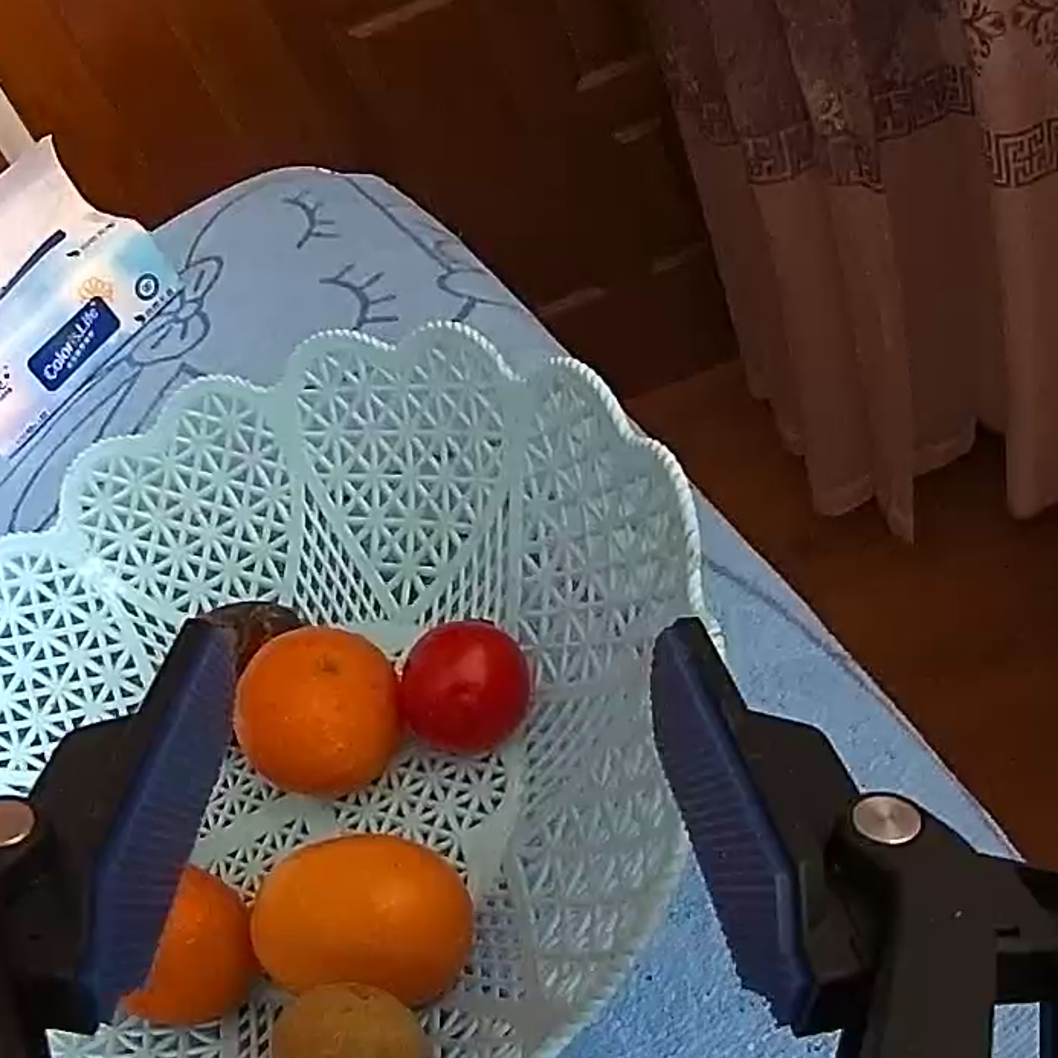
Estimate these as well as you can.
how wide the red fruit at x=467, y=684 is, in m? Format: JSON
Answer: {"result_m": 0.029}
